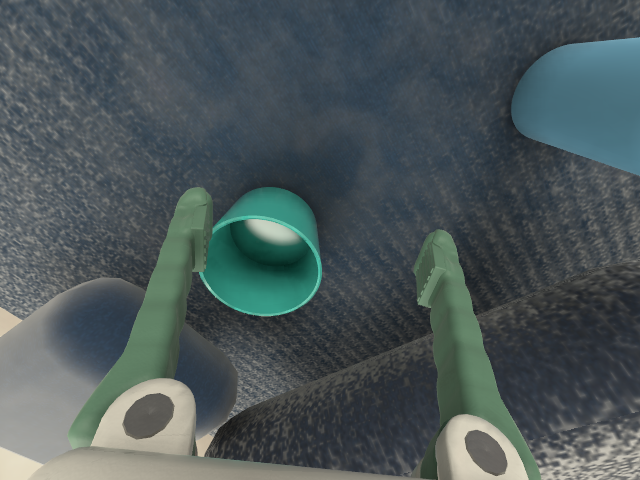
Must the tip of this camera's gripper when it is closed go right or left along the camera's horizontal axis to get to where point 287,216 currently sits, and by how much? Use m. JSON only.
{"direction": "left", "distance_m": 0.023}

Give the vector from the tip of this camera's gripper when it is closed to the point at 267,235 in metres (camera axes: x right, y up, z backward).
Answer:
(-0.049, 0.000, -0.098)

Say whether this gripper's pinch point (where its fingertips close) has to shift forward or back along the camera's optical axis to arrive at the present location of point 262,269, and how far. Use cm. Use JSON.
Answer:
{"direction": "forward", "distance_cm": 11.0}

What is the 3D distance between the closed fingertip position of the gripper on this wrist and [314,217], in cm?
9.2

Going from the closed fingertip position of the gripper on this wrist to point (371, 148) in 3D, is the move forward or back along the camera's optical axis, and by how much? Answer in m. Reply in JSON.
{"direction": "forward", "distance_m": 0.065}

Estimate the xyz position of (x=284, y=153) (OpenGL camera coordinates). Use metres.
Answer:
(-0.030, 0.073, -0.245)

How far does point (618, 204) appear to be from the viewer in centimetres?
26.6

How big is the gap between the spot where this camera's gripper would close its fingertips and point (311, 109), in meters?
0.110

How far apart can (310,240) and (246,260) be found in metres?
0.102

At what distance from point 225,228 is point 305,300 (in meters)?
0.096

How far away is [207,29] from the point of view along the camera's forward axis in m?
0.202

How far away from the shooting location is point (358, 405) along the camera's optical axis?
22.6cm

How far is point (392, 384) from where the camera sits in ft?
0.725

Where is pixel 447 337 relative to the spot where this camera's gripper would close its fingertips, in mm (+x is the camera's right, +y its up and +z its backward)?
(49, -42, 66)

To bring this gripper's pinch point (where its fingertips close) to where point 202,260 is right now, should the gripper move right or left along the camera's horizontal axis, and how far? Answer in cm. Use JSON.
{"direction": "left", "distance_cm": 5.6}

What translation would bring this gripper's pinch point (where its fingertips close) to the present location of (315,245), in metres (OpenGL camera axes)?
(-0.003, -0.009, -0.039)

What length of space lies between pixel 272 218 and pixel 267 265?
0.105 m

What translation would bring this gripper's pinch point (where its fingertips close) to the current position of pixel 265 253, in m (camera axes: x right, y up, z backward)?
(-0.053, -0.018, -0.109)

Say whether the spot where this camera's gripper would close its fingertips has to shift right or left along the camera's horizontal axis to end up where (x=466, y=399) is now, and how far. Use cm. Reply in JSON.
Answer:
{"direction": "right", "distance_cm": 4.3}

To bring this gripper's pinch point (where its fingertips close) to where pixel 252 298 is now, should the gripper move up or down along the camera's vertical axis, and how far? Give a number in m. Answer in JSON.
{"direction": "down", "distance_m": 0.056}
